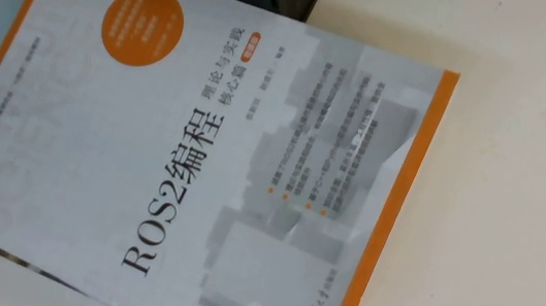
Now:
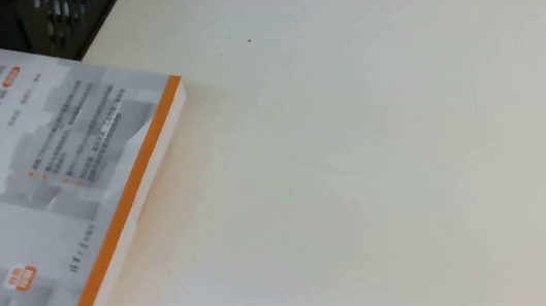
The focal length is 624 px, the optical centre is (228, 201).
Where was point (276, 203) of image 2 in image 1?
[545, 242]
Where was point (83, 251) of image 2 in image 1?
[322, 301]
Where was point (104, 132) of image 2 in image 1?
[355, 146]
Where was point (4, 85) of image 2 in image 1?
[242, 58]
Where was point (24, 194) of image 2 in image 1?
[262, 215]
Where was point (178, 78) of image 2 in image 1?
[455, 76]
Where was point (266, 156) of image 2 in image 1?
[543, 172]
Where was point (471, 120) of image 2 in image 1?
out of view
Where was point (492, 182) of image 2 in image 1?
out of view
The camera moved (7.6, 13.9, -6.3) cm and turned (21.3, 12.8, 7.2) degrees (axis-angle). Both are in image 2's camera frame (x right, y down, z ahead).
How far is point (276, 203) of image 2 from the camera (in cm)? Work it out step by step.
Match in image 1: (545, 242)
Lens distortion: small
Without the rotation = (545, 242) rotated by (-21.3, -12.8, -7.2) degrees = (420, 445)
Parallax in y = 445 − 203 = 242 px
Pixels from centre = 445 − 201 = 244 px
Depth = (focal length × move down − pixels from centre × move ahead) / parallax = (624 × 13.9 − 244 × (-6.3)) / 242 = (8673.6 − (-1537.2)) / 242 = 10210.8 / 242 = 42.2 cm
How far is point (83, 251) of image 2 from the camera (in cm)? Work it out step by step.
Match in image 1: (322, 301)
Lens distortion: small
Without the rotation = (322, 301) rotated by (-21.3, -12.8, -7.2) degrees = (213, 559)
Parallax in y = 559 − 251 = 308 px
Pixels from centre = 559 − 201 = 358 px
Depth = (focal length × move down − pixels from centre × move ahead) / parallax = (624 × 13.9 − 358 × (-6.3)) / 308 = (8673.6 − (-2255.4)) / 308 = 10929 / 308 = 35.5 cm
